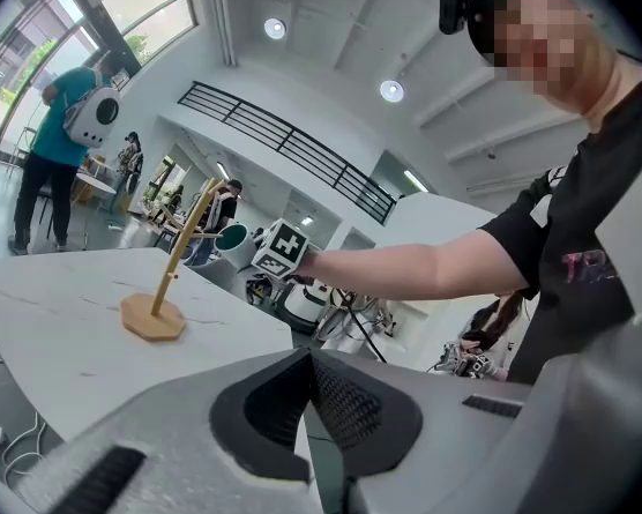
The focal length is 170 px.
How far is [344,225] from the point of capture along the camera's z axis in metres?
3.930

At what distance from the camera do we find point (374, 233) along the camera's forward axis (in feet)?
13.457

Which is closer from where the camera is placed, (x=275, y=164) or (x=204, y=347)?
(x=204, y=347)

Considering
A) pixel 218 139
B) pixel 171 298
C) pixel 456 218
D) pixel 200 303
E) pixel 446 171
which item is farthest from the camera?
pixel 446 171

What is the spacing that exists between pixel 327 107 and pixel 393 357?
5174 mm

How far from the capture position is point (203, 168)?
182.61 inches

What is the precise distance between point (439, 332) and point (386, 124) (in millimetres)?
4617

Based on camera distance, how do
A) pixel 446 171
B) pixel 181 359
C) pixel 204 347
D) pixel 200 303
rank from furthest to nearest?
pixel 446 171, pixel 200 303, pixel 204 347, pixel 181 359

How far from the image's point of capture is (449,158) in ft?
12.979

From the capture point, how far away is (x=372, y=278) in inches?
11.26

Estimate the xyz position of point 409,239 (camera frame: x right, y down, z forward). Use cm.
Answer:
(161.9, -32.3, 303.4)

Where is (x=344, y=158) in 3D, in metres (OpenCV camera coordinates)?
(0.575, -2.313, 3.816)

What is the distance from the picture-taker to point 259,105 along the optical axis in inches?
127.74

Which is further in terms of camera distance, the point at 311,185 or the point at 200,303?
the point at 311,185

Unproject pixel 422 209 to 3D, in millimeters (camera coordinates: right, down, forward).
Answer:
(1986, -935, 3149)

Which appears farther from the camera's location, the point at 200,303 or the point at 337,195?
the point at 337,195

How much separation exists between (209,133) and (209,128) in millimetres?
135

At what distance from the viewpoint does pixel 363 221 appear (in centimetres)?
402.2

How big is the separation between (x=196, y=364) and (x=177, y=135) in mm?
5862

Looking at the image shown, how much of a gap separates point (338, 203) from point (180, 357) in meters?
3.941

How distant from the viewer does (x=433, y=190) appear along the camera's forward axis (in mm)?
4234

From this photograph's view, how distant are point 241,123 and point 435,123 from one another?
15.520 feet

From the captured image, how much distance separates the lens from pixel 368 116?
3.617 meters
